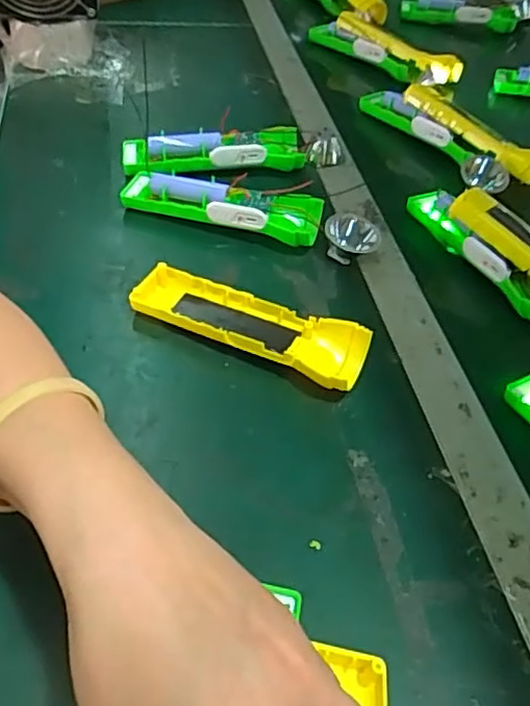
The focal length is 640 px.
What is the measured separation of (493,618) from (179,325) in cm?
25.3

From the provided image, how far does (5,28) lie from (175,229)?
354 mm

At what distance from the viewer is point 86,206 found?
0.531 metres

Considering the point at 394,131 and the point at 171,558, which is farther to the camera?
the point at 394,131

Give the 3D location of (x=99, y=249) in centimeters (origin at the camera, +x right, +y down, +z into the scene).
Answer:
(-13.0, -8.2, 49.8)

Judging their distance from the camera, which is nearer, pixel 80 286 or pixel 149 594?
pixel 149 594

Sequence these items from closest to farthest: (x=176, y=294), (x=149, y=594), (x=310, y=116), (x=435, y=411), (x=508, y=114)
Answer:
(x=149, y=594), (x=435, y=411), (x=176, y=294), (x=310, y=116), (x=508, y=114)

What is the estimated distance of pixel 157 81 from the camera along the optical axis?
69.5cm

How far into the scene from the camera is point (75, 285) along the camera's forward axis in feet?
1.556

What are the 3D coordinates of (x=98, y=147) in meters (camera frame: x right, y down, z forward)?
(-0.153, -0.189, 0.577)

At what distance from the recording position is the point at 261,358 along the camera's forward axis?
425 mm

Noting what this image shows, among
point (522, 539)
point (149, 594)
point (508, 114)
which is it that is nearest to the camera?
point (149, 594)

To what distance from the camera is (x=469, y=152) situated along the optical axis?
0.629 meters

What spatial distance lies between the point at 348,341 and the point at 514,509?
143mm

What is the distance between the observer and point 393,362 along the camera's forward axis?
0.445 m

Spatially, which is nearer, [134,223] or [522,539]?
[522,539]

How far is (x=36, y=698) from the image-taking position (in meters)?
0.287

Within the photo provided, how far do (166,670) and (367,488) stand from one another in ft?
0.659

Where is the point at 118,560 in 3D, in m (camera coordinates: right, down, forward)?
(-0.047, 0.066, 0.206)

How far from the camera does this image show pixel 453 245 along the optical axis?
1.788ft

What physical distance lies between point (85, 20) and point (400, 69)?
14.42 inches

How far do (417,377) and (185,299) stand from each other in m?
0.172

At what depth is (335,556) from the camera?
345 mm
